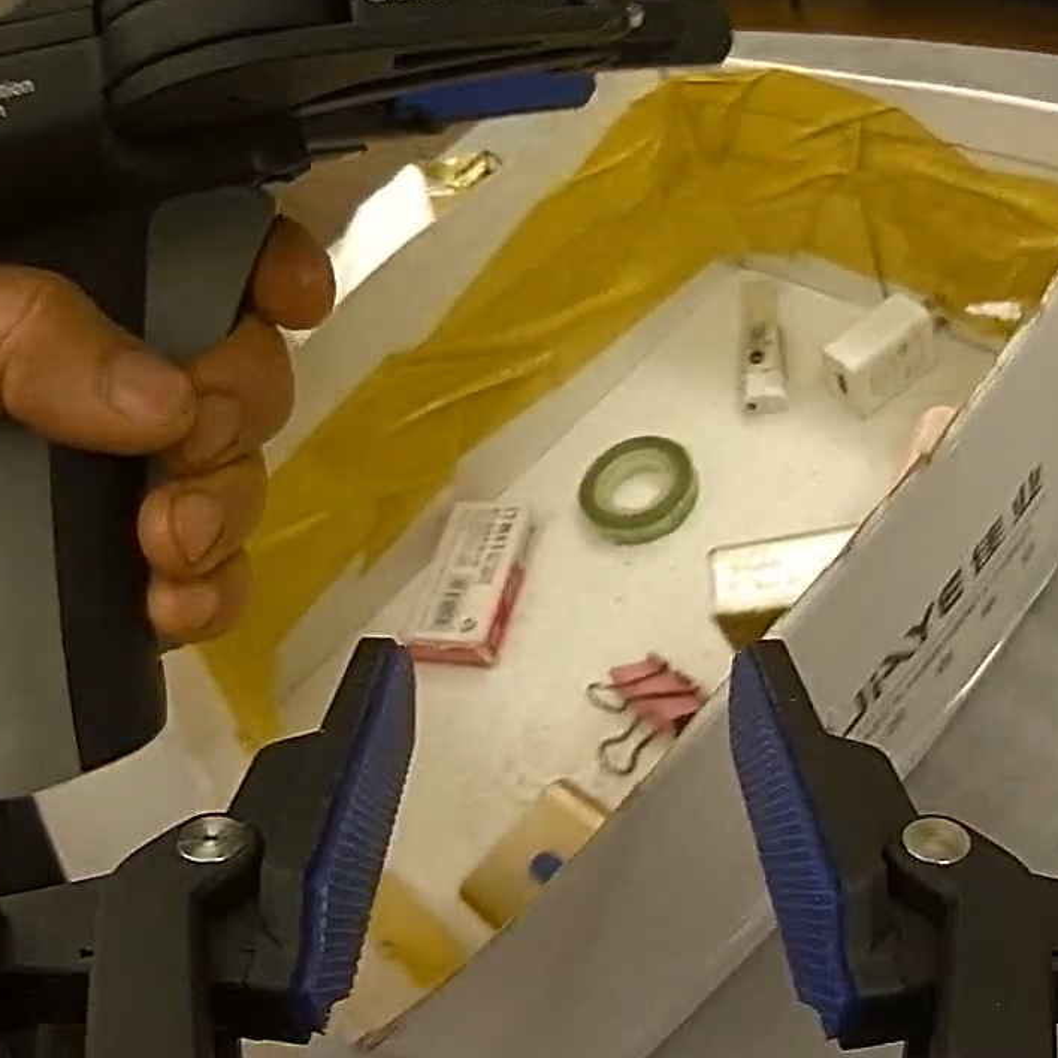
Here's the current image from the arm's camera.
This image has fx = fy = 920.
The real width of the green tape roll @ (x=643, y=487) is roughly 5 centimetres.
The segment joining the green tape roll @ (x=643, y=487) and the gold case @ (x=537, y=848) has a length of 17 centimetres.
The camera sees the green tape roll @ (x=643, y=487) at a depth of 37 centimetres.
